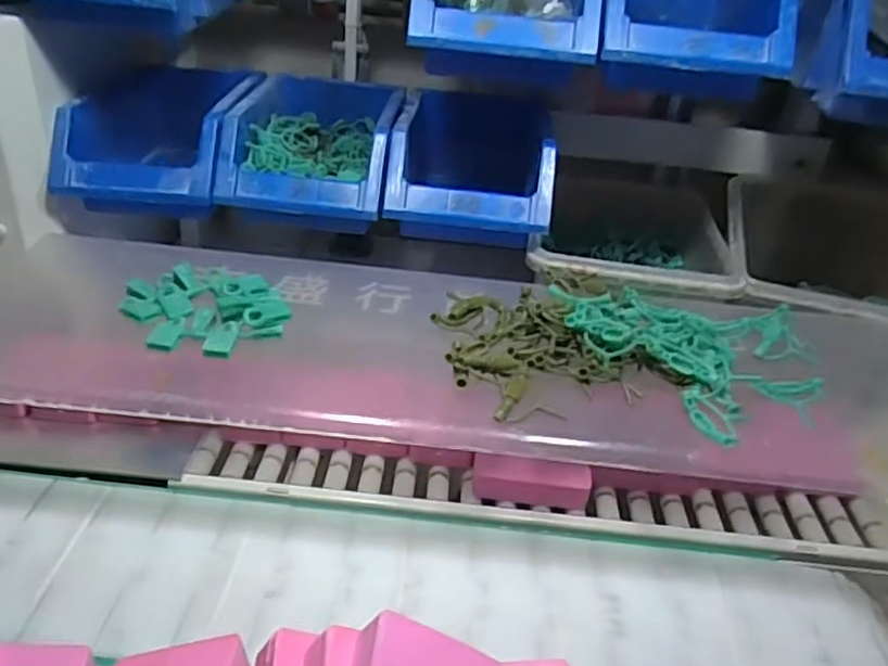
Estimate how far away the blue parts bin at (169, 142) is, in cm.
59.9
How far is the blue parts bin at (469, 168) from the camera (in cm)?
59.8
